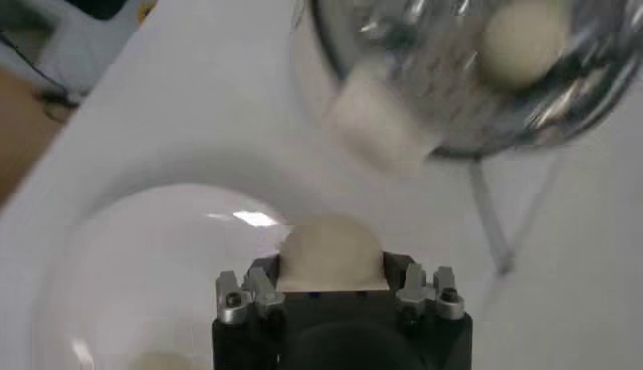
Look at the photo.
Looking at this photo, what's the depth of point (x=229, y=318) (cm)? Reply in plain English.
It's about 13.7 centimetres away.
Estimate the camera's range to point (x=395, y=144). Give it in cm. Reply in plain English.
Maybe 24.8 centimetres.
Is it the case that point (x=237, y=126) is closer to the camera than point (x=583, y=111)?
no
